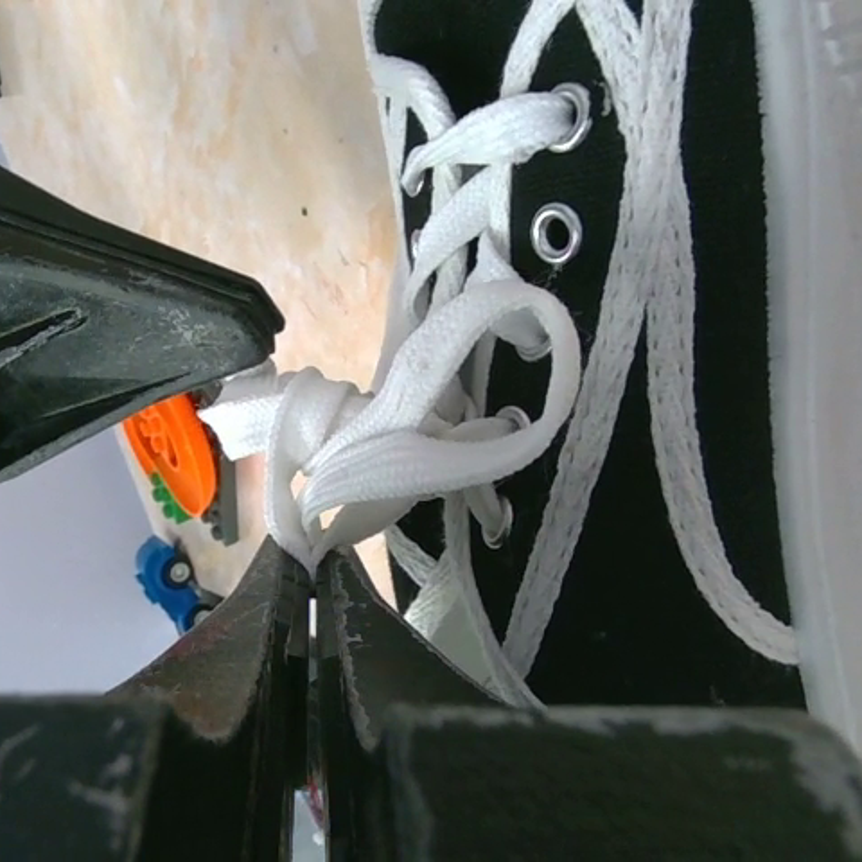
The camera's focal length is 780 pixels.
After rotating the image a quarter turn to the left, would the sole sit above or below the shoe?
above
Which answer, right or left, is the true side of the gripper where the sole sits in the camera view?
right
As seen from the camera, a string stretched from the shoe to the gripper would run in which direction, right or left?
left
